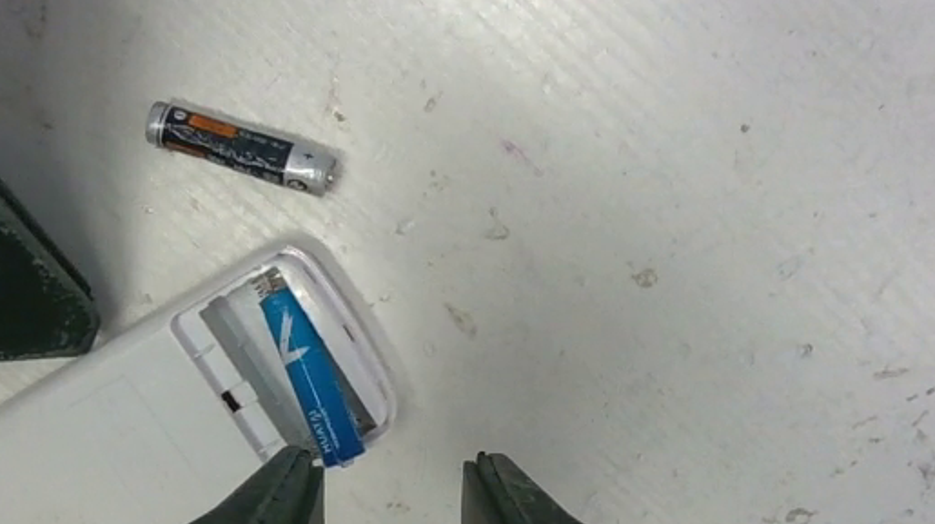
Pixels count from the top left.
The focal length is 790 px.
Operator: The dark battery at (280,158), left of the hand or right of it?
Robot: Left.
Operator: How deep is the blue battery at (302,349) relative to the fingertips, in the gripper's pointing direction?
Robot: Around 4.2 cm.
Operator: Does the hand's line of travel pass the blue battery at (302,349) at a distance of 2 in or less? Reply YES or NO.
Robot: YES.
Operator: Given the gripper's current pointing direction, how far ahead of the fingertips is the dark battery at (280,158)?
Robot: Around 6.5 cm.
